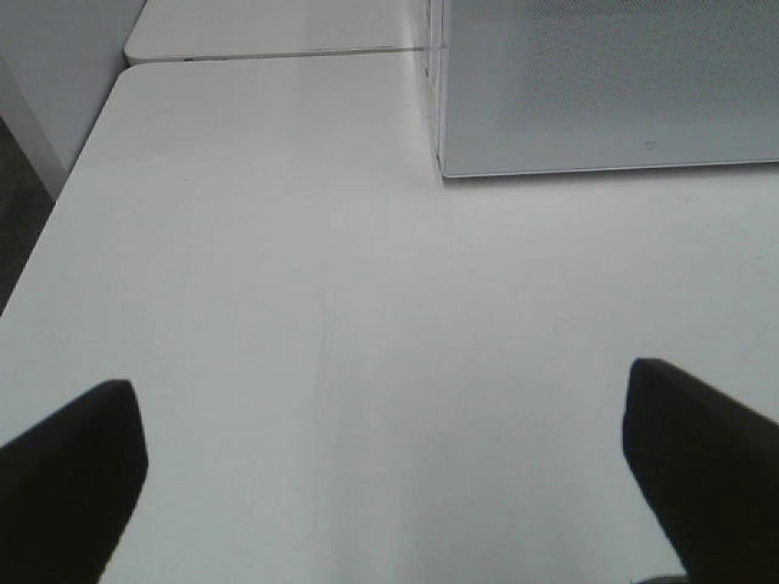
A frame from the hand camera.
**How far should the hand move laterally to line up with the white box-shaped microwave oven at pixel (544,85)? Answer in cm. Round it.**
13 cm to the right to line up with the white box-shaped microwave oven at pixel (544,85).

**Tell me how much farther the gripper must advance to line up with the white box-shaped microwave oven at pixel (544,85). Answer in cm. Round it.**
Roughly 38 cm ahead of the tips.

